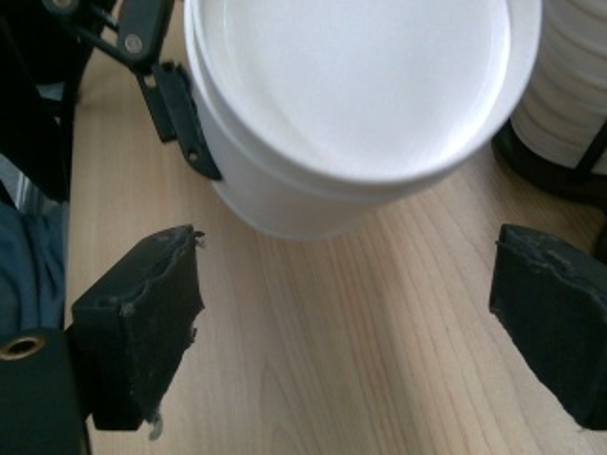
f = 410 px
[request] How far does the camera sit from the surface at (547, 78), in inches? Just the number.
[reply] 7.1
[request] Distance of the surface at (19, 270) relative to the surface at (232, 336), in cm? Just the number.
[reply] 16.1
